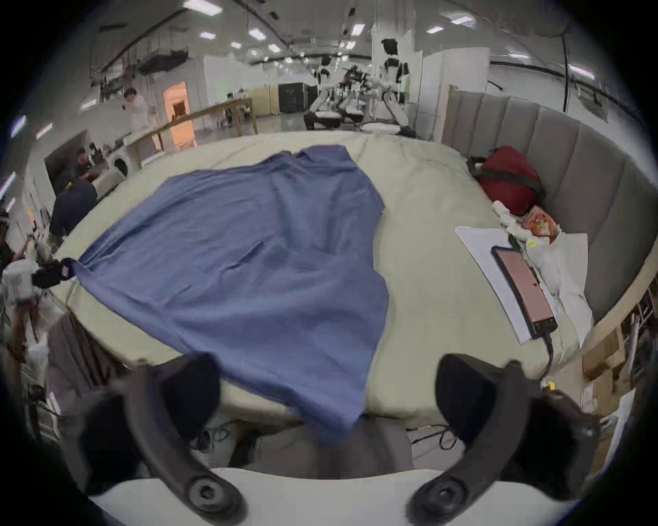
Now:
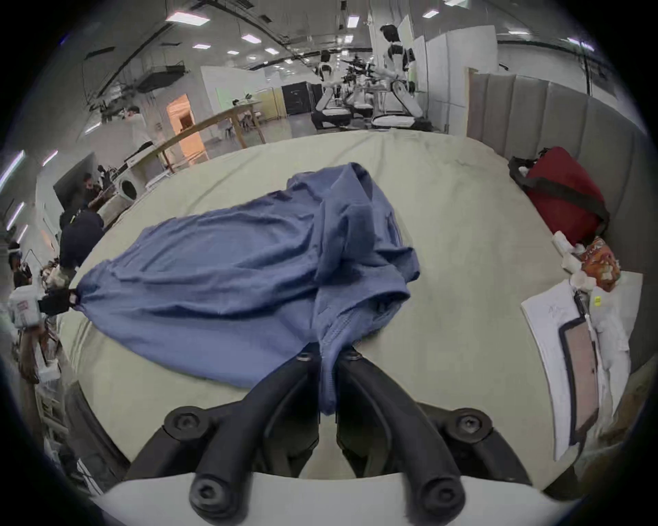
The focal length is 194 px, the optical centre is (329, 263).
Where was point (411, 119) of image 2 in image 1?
[398, 127]
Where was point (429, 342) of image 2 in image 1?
[386, 233]
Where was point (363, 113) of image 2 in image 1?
[354, 118]
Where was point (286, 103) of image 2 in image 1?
[280, 102]
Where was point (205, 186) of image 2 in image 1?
[214, 159]
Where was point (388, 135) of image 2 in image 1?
[371, 136]
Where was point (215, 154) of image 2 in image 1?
[207, 142]
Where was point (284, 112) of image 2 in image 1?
[277, 110]
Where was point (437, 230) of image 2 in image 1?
[395, 188]
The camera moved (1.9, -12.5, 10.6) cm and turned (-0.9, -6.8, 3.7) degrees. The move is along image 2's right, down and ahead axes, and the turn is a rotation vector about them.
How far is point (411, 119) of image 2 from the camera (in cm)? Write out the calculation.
In image 1: (398, 127)
Lens distortion: too large to triangulate
Depth by eye ≈ 164.5 cm
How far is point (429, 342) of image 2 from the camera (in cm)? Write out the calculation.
In image 1: (386, 233)
Lens distortion: too large to triangulate
Depth by eye ≈ 15.3 cm
